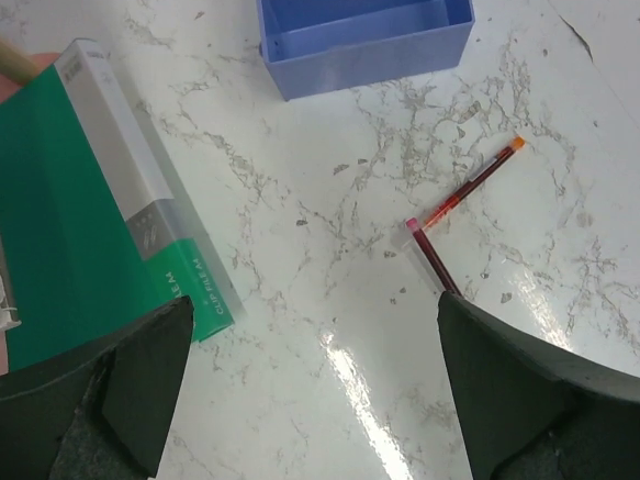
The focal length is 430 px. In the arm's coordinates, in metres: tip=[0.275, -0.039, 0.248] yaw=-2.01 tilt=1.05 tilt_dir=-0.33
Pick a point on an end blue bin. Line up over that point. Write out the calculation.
End blue bin: pixel (329, 35)
Spot straight below the gripper: (367, 313)
Gap right in the picture: about -0.028 m
Gap up in the picture: about 0.267 m
Picture right, in the arm's axes = (cos(yaw), sin(yaw)) = (cos(-2.01), sin(-2.01)) = (-0.425, -0.905)
Picture up, in the arm's axes = (-sin(yaw), cos(yaw)) = (0.905, -0.425)
Move = gap right * picture right + gap up * picture up = -0.028 * (-0.425, -0.905) + 0.267 * (0.905, -0.425) = (0.254, -0.088) m
Goal = tip + move = (0.275, -0.039) + (0.254, -0.088) = (0.529, -0.127) m
Distance to move = sqrt(0.254^2 + (-0.088)^2) = 0.269 m
Lined up to begin with (within 0.02 m)? 0.269 >= 0.02, so no
